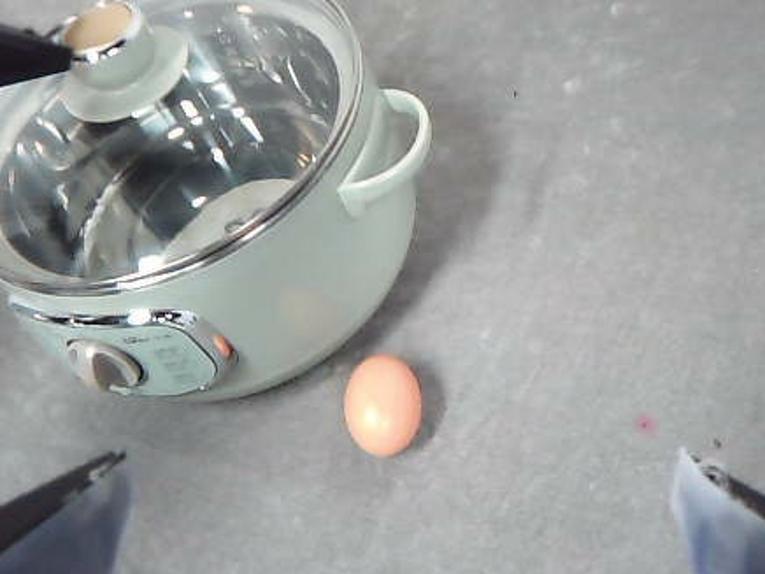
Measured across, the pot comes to 230 millimetres.
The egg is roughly 42 millimetres across.
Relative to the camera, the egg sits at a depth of 422 millimetres.
